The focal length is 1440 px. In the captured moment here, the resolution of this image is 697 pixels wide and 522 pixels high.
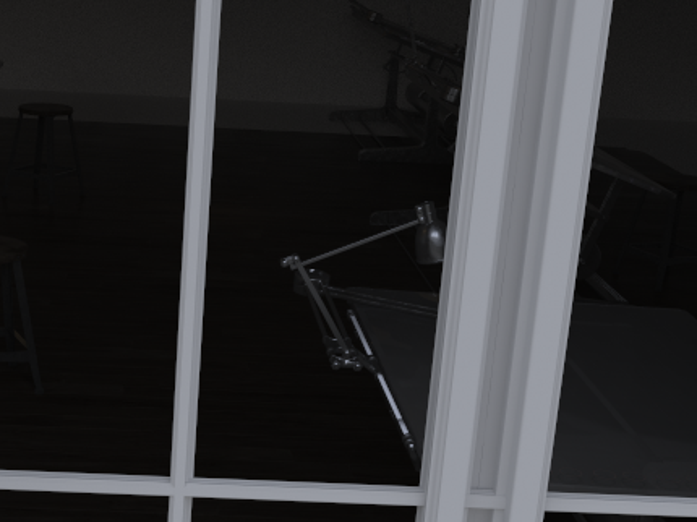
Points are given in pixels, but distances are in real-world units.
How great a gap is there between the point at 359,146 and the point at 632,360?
7255 mm

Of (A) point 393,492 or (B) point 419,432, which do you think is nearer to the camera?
(A) point 393,492

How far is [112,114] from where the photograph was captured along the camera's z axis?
11272 mm

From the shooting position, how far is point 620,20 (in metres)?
12.8

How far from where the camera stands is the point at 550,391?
4.94 feet

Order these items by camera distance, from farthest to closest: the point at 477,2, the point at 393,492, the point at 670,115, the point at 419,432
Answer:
the point at 670,115 → the point at 419,432 → the point at 393,492 → the point at 477,2

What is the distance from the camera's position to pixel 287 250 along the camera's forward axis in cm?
742

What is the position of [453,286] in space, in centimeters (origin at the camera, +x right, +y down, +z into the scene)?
(10, 3, 147)

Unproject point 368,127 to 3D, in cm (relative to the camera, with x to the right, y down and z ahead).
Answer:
(15, -106, 1154)

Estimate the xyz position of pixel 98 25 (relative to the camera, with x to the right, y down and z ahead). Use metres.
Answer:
(-2.14, -2.02, 12.17)

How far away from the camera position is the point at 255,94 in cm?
1251

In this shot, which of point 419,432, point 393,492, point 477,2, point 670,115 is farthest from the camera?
point 670,115

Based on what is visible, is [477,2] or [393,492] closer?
[477,2]

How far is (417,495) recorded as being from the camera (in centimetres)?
154

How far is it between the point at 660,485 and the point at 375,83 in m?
10.1

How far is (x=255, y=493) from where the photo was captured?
151 cm

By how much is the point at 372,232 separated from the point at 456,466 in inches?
254

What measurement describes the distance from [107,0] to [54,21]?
19.3 inches

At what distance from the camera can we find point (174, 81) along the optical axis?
1238cm

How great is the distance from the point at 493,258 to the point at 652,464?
147 cm

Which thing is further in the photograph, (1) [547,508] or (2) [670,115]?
(2) [670,115]

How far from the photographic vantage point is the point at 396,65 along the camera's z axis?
1171 cm

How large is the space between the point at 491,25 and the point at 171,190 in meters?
7.32
